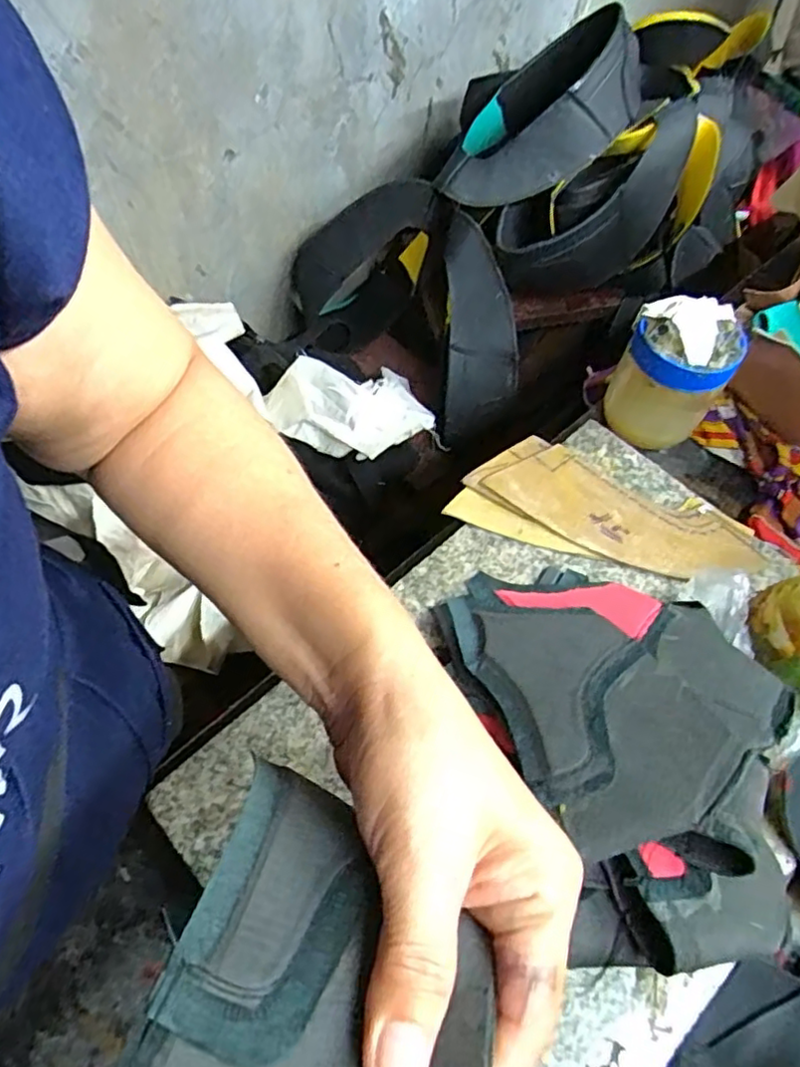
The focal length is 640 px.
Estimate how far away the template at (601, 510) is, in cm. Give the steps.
Endpoints: (465, 477), (765, 568)
Physical size ≈ 22.1 cm
Size in the image = √((765 − 465)² + (568 − 477)²) = 313 px
Depth = focal length × physical size / size in the image = 640 × 22.1 / 313 = 45.2 cm
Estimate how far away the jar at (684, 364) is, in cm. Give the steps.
Endpoints: (710, 298), (636, 448)
Physical size ≈ 12.4 cm
Size in the image = √((710 − 636)² + (448 − 298)²) = 167 px
Depth = focal length × physical size / size in the image = 640 × 12.4 / 167 = 47.5 cm
